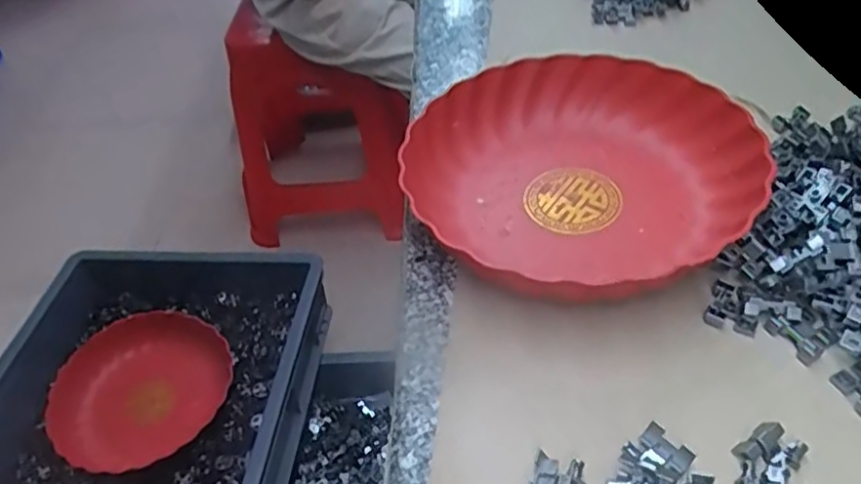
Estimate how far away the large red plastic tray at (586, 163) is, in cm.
48.6
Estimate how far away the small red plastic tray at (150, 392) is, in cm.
105.2
